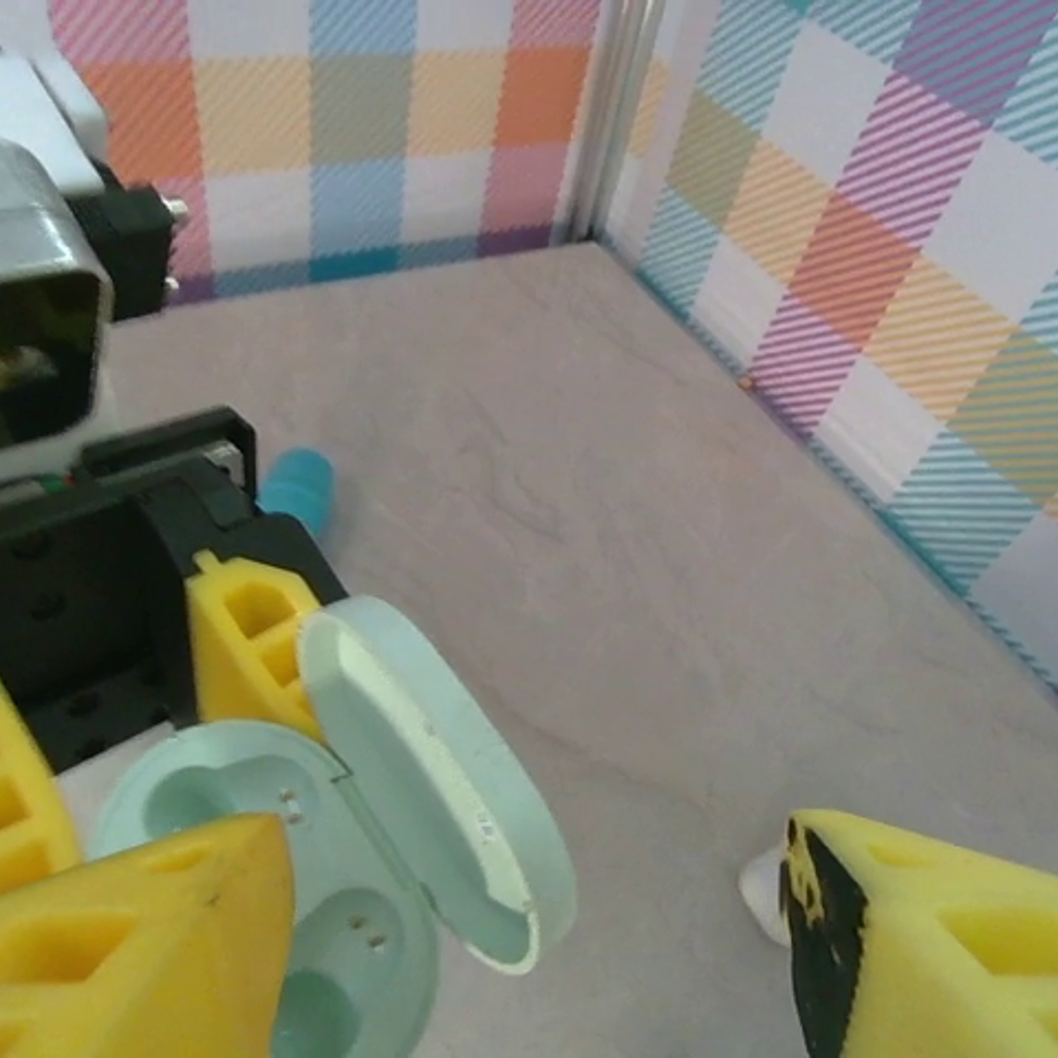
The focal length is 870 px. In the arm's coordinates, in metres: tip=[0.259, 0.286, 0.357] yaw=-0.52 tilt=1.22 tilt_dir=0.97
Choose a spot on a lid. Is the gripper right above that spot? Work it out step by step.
Lid: pixel (499, 913)
Going straight down, the gripper lands at: (513, 899)
Gap right in the picture ≈ 0.004 m
Gap up in the picture ≈ 0.011 m
Picture right, in the arm's axes = (cos(yaw), sin(yaw)) = (cos(-0.52), sin(-0.52)) = (0.868, -0.497)
Picture up, in the arm's axes = (-sin(yaw), cos(yaw)) = (0.497, 0.868)
Move = gap right × picture right + gap up × picture up = 0.004 × (0.868, -0.497) + 0.011 × (0.497, 0.868) = (0.009, 0.008) m
Target = tip + move = (0.259, 0.286) + (0.009, 0.008) = (0.268, 0.294) m
Distance to move = √(0.009² + 0.008²) = 0.012 m
Lined up (within 0.02 m)? 0.012 < 0.02, so yes
